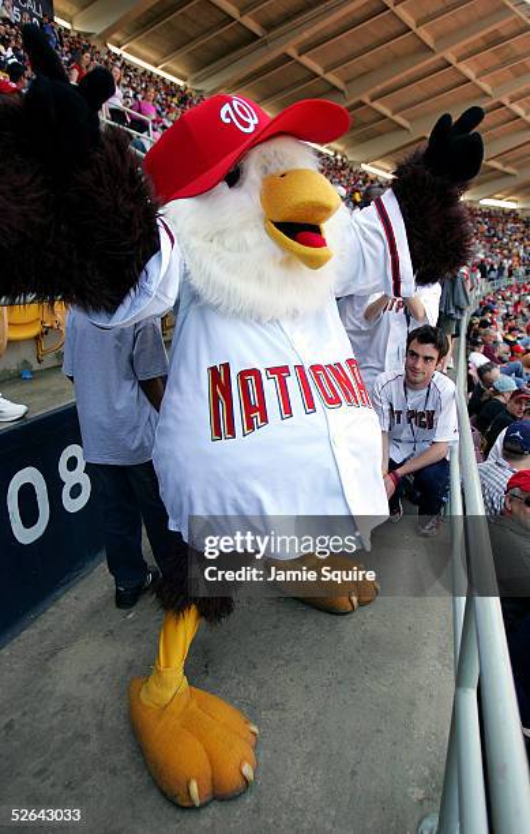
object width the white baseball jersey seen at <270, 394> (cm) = 88
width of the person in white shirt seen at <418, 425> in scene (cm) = 42
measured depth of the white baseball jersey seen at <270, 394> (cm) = 196
